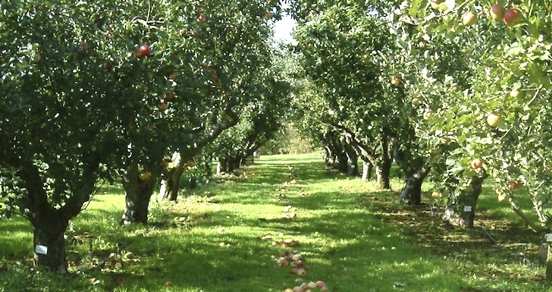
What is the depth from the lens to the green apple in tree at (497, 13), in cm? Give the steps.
Edges: (496, 4), (496, 20)
True span parallel to the image plane: about 9.4 cm
Span in pixels = 20 - 4 = 16 px
Focal length: about 540 px
Depth = focal length * true span / span in pixels = 540 * 9.4 / 16 = 317.2 cm
